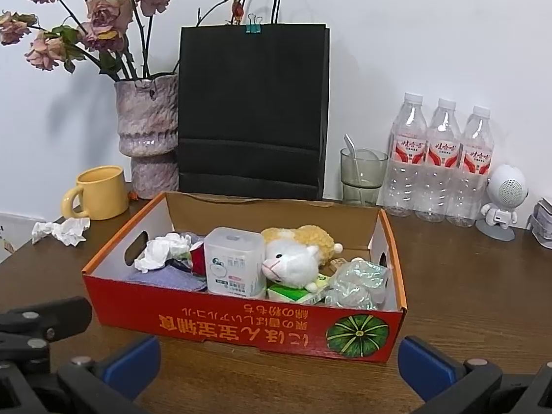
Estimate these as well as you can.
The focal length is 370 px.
Starting at the middle of the photo, does the path to the tissue at (71,229) head towards or away from the left border?
Towards.

Which way should the gripper drift, right or left, to steer clear of the tissue at (71,229)?
Right.

A horizontal scan of the image sees the fluffy plush toy at (289,264) before the yellow mug at (101,187). At which edge, right or left, does the scan finish?
Left.

If the screen darkens row by row starting at the top, which of the fluffy plush toy at (289,264) or the yellow mug at (101,187) goes dark first?
The yellow mug.

In image coordinates where y increases downward, which object has the bigger y value: the yellow mug at (101,187) or the fluffy plush toy at (289,264)?
The fluffy plush toy.

